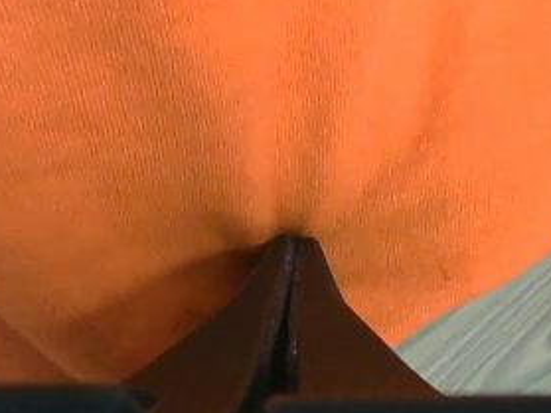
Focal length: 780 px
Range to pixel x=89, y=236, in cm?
11.0 centimetres.
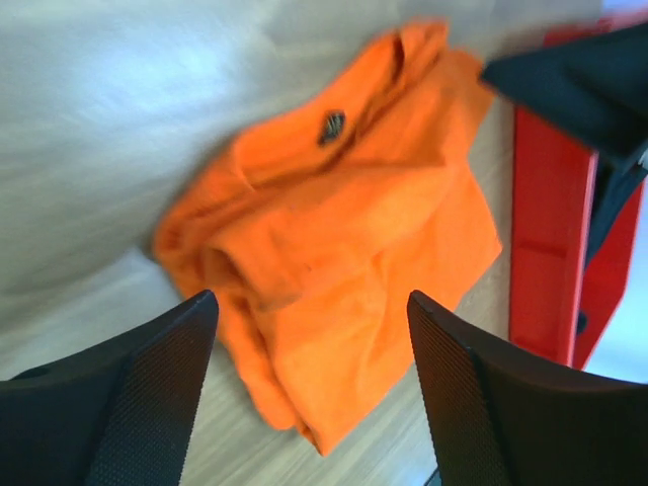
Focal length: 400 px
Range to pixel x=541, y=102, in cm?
18.8 centimetres.
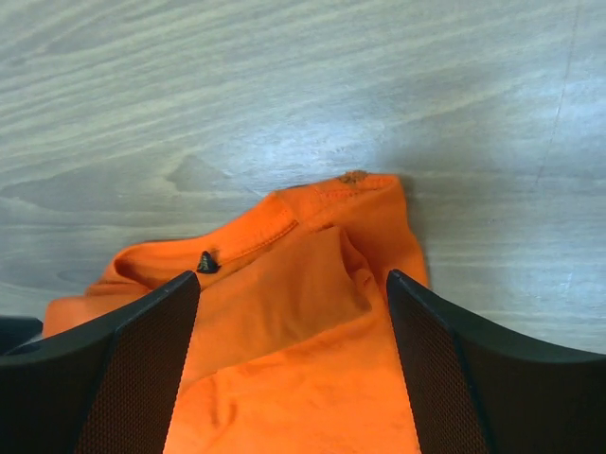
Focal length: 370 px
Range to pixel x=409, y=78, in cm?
17.1 centimetres.
